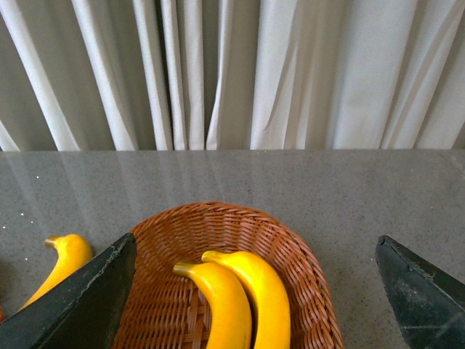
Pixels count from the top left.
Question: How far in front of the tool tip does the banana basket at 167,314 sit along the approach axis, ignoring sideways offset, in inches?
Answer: The banana basket at 167,314: 4.8 in.

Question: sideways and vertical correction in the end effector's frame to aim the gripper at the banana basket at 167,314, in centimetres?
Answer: It's 8.0 cm left and 21.9 cm down in the gripper's frame.

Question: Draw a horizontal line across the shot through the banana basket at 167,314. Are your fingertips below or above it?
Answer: In the shot, the fingertips are above the banana basket at 167,314.

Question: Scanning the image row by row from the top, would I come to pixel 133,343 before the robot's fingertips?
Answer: No.

